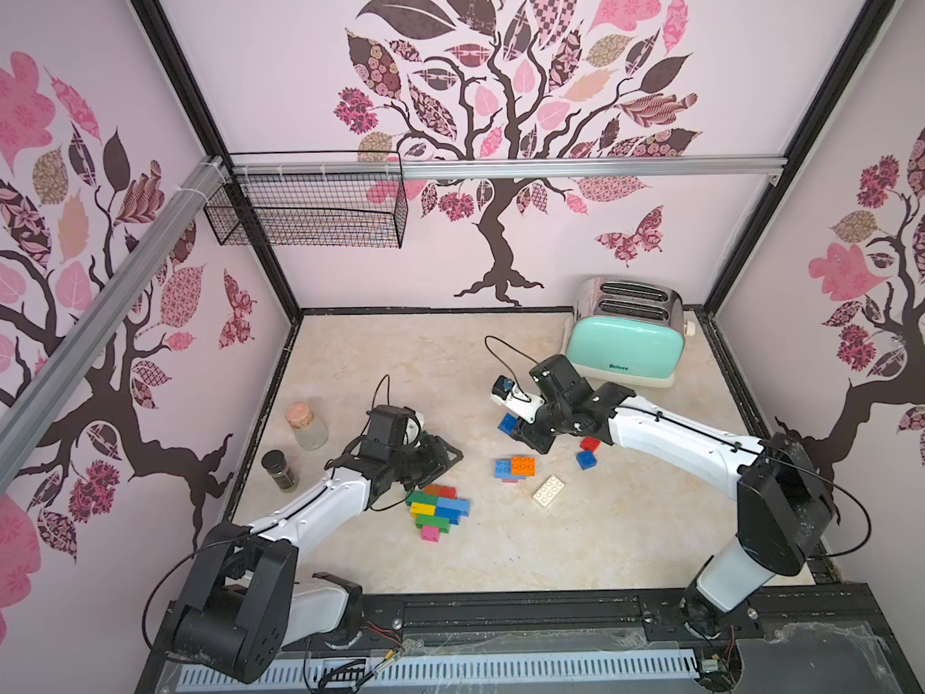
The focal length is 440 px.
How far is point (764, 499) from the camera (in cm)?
44.0
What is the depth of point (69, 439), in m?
0.595
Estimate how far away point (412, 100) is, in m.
0.855
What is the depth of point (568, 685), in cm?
70.0
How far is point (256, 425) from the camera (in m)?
1.060
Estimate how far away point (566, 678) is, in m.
0.705
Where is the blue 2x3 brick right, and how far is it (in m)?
(453, 516), 0.866 m
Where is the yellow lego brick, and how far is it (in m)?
(416, 509), 0.853 m
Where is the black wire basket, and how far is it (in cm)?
(263, 200), 96.7 cm
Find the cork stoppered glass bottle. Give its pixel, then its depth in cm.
(310, 430), 91.7 cm
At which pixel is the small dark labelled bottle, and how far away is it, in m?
(273, 461), 0.838 m
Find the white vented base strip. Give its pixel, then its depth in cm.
(391, 671), 70.8 cm
